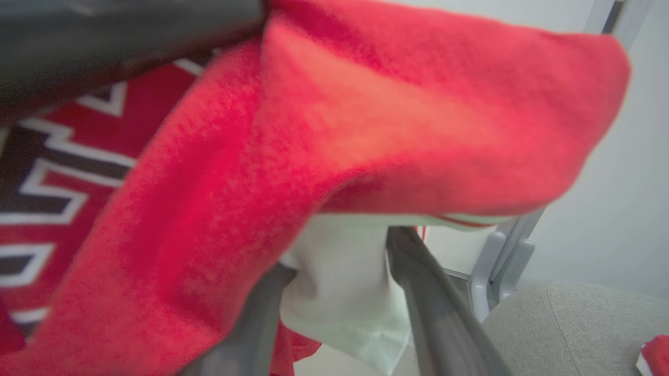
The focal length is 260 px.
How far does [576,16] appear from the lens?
0.41 m

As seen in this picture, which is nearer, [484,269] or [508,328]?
[508,328]

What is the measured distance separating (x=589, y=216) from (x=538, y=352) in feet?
1.34

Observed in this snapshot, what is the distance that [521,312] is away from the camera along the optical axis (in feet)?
1.12

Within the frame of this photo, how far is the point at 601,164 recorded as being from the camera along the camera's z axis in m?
0.48

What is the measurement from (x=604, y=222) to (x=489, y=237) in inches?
8.76

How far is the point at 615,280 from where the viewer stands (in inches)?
21.60

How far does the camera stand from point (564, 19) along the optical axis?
415 mm

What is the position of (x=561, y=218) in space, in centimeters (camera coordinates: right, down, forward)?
(49.1, 6.7, 54.0)

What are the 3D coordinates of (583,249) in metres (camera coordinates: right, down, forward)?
(0.554, 0.139, 0.549)

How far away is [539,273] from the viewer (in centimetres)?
60.3

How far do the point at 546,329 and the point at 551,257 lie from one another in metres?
0.38

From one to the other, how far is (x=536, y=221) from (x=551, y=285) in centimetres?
26.5

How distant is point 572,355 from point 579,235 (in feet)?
1.34

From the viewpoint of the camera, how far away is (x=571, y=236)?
54.7 centimetres

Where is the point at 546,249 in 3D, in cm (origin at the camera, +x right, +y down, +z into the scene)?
(48.8, 14.3, 57.6)

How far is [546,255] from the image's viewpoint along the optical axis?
1.907 feet

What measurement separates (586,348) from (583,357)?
1.2cm

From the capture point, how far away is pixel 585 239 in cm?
54.0
